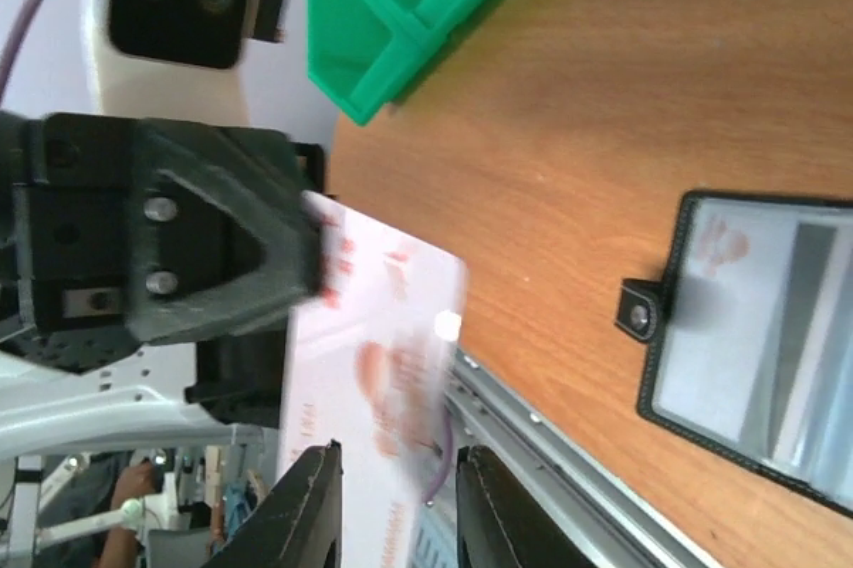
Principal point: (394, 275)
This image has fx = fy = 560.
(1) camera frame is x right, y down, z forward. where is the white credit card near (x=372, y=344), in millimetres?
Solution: (-4, 13, 107)
